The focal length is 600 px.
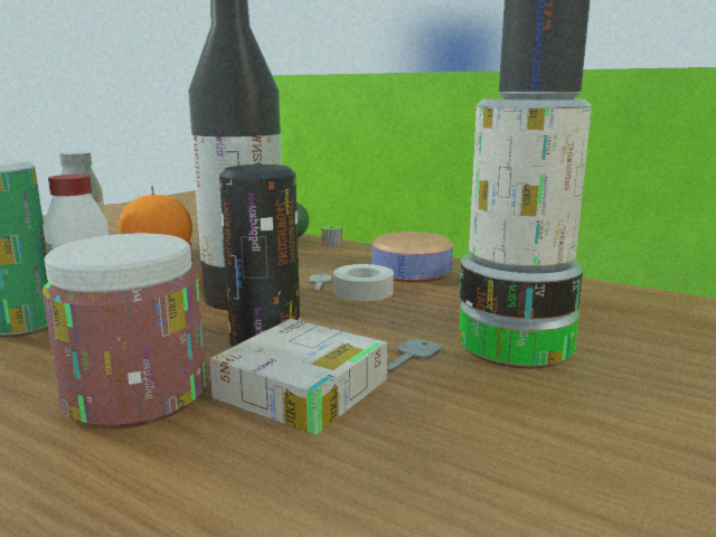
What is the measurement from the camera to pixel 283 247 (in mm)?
419

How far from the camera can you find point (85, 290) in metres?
0.32

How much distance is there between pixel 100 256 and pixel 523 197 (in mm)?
258

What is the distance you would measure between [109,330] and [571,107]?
30.0cm

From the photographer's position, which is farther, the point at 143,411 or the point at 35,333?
the point at 35,333

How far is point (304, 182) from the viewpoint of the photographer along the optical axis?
1192mm

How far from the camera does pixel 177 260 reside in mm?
342

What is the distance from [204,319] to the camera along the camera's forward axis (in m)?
0.51

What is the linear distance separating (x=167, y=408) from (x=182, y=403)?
0.034 ft

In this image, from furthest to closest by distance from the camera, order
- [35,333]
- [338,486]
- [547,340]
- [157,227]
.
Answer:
[157,227]
[35,333]
[547,340]
[338,486]

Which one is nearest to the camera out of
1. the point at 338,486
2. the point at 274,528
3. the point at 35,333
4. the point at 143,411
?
the point at 274,528

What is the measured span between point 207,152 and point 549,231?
0.28 m

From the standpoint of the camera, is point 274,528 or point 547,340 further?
point 547,340

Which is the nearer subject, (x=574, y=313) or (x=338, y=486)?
(x=338, y=486)

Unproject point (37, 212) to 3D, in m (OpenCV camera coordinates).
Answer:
(-0.249, -0.044, 0.468)

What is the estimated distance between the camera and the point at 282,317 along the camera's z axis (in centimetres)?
43.1

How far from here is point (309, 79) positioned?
3.702 ft

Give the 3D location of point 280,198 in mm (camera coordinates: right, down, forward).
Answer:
(-53, -47, 408)

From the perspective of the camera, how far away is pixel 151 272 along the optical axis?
1.078ft

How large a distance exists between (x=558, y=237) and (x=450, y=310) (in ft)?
0.51

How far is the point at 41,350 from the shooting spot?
1.476 feet

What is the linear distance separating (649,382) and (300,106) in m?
0.90

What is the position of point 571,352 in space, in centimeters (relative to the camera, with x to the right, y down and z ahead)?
(15.1, 6.0, 42.7)
